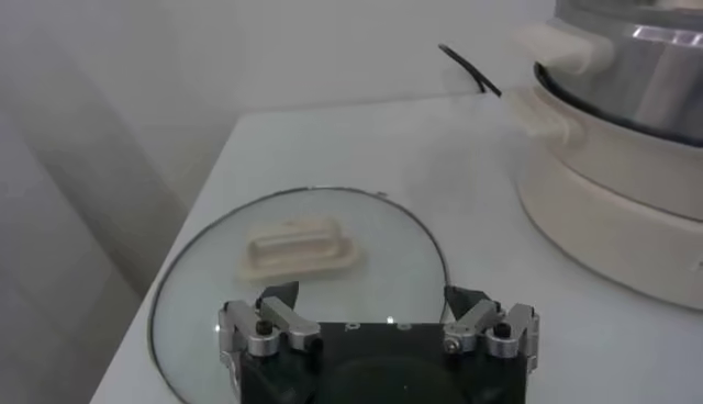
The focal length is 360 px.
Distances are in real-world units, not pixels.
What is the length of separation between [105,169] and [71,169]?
0.064m

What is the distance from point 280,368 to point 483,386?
76 mm

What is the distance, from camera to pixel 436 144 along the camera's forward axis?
1.813 feet

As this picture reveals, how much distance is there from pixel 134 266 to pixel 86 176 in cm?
27.4

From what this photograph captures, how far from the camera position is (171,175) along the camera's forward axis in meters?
0.742

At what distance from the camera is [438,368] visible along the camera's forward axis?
0.135m

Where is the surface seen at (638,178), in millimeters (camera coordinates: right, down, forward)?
(222, -20, 278)

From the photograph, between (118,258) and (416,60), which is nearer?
(416,60)

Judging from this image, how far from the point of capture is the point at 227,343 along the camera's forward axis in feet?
0.570

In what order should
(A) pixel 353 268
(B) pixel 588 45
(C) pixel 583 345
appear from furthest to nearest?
(A) pixel 353 268 → (C) pixel 583 345 → (B) pixel 588 45

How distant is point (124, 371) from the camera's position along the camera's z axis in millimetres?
298

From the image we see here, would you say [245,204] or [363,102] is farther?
[363,102]

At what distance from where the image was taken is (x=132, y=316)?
74.2 cm

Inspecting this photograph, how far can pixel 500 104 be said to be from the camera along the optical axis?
64.5cm

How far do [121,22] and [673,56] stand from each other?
690 mm

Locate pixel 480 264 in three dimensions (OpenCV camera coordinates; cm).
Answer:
(12.9, 6.1, 36.7)

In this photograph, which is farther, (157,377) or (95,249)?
(95,249)

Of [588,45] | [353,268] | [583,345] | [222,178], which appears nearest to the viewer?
[588,45]

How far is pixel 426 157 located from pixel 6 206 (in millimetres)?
603

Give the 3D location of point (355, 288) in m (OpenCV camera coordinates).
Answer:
(0.002, 0.081, 0.347)

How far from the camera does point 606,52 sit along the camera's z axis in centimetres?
25.9

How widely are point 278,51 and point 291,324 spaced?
0.556m

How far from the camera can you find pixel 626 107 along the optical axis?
26.7 centimetres
